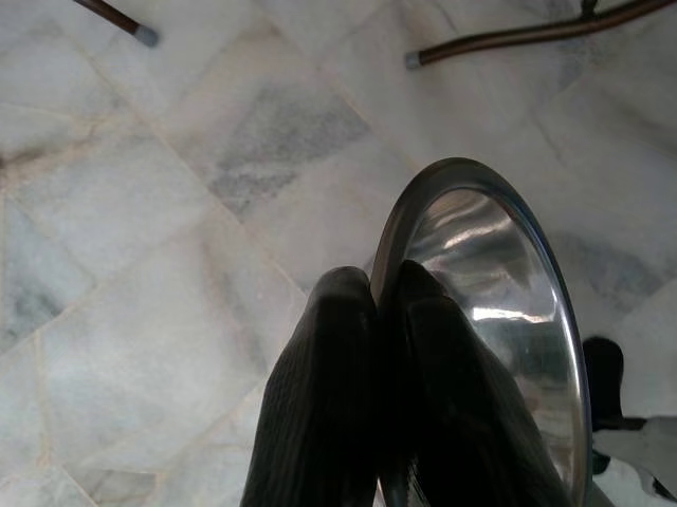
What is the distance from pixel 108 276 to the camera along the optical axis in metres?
0.688

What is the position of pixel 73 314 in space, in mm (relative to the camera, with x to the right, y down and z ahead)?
(-430, 96, 688)

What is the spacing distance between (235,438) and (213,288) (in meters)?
0.235

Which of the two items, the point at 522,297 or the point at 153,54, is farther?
the point at 153,54

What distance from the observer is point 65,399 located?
685 mm

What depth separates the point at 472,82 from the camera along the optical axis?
2.216 feet

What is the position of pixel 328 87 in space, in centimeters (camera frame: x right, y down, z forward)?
(-2.1, -26.5, 68.1)

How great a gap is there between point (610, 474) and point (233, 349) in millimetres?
599

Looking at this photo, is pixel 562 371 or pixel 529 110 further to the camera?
pixel 529 110

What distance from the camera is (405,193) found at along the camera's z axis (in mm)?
104

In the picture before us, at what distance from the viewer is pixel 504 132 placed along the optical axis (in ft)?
2.205

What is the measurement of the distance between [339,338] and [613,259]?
0.721 metres

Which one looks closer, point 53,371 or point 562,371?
point 562,371

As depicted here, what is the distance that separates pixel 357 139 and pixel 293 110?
0.366 feet

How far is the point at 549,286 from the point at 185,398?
2.091ft

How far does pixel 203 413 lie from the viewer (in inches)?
26.40

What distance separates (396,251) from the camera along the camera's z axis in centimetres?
9.1

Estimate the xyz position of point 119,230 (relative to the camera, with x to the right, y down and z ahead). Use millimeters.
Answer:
(-358, -38, 690)

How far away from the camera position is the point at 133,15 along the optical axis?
0.704 meters

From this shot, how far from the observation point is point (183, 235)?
2.242ft

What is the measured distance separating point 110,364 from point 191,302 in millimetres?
165
